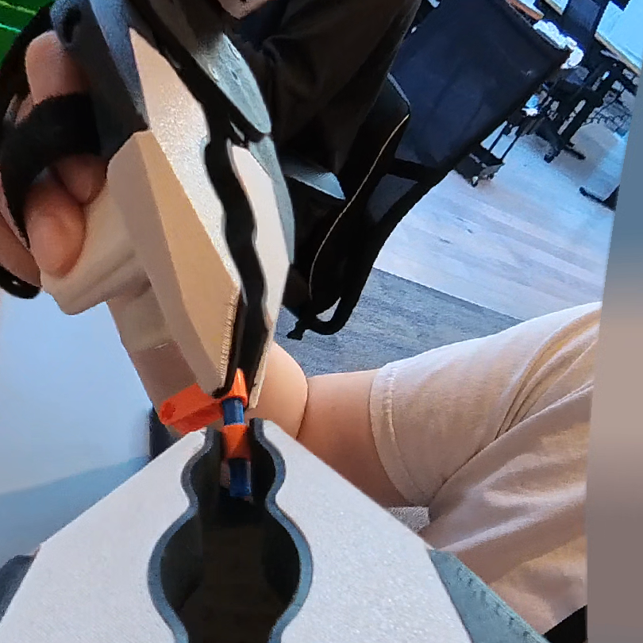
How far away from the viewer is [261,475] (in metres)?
0.123

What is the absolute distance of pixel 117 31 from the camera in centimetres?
18.2

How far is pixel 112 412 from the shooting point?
512 mm

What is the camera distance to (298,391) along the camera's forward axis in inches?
18.79

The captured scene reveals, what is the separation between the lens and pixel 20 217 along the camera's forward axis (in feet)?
0.611

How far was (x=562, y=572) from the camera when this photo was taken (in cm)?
34.0

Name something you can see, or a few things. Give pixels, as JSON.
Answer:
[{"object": "small blue pin", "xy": [240, 475]}]

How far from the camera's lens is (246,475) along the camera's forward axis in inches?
5.54
